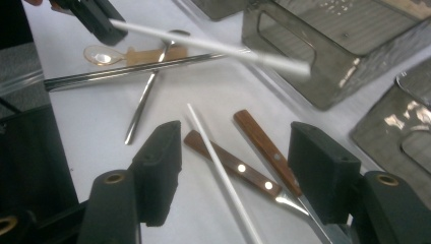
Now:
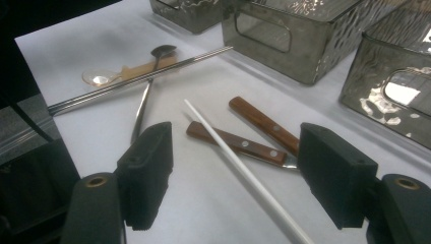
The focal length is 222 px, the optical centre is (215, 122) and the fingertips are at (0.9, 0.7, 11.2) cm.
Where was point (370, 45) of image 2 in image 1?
[400, 95]
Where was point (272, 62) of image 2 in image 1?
[289, 74]
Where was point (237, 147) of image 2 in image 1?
[232, 170]
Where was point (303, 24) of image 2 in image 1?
[331, 49]
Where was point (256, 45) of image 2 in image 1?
[275, 51]
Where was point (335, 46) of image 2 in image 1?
[361, 75]
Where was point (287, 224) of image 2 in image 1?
out of view
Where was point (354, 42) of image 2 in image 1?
[382, 71]
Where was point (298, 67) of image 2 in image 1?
[315, 86]
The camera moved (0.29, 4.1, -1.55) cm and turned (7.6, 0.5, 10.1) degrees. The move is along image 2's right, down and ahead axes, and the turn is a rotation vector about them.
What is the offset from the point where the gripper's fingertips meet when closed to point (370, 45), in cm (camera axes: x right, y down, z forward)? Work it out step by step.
Match in image 1: (400, 95)
Lens distortion: small
Without the rotation = (400, 95) rotated by (-7.6, -0.5, -10.1) degrees = (389, 93)
Shift in y = 93 - 45 = 48 px
Pixels from centre = 93 - 122 = -29 px
Depth = (focal length * move down - pixels from centre * move ahead) / shift = (222 * 4.1 - (-29) * (-1.55)) / 48 = (910.2 - 44.95) / 48 = 865.25 / 48 = 18.0 cm
Right of the camera ~ 12.8 cm
Down from the camera ~ -6.3 cm
From the fingertips = (right, down, depth) - fingertips = (12.8, -6.3, 18.0) - (0.9, 0.7, 11.2) = (11.9, -7.0, 6.8) cm
Between the fingers? no
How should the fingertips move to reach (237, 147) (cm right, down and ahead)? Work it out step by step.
Match in image 1: (232, 170)
Lens distortion: small
Without the rotation = (232, 170) rotated by (-7.6, -0.5, -10.1) degrees = (242, 198)
Shift in y = 198 - 147 = 51 px
Pixels from centre = 198 - 122 = 76 px
Depth = (focal length * move down - pixels from centre * move ahead) / shift = (222 * 4.1 - 76 * (-1.55)) / 51 = (910.2 - (-117.8)) / 51 = 1028 / 51 = 20.2 cm
Right of the camera = (x - centre x) * depth / focal length = (237 - 215) * 20.2 / 222 = 2.0 cm
Down from the camera = (y - centre y) * depth / focal length = (147 - 122) * 20.2 / 222 = 2.3 cm
From the fingertips = (right, down, depth) - fingertips = (2.0, 2.3, 20.2) - (0.9, 0.7, 11.2) = (1.1, 1.6, 9.0) cm
Between the fingers? no
